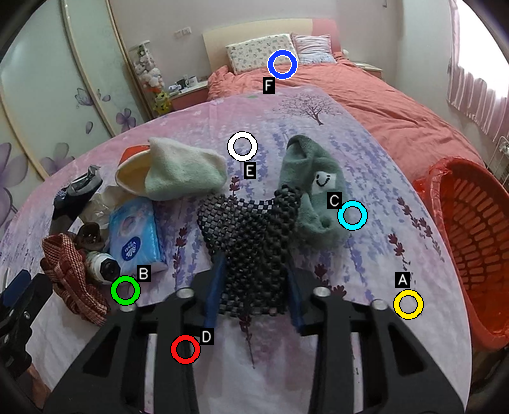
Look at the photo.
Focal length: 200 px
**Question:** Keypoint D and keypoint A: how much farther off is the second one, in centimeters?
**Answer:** 3.7 centimetres

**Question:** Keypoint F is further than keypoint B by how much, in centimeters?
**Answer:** 133.0 centimetres

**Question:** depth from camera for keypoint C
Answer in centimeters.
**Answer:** 13.8 centimetres

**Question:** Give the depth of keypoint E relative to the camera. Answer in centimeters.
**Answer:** 22.4 centimetres

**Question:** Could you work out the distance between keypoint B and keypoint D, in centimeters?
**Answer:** 11.5 centimetres

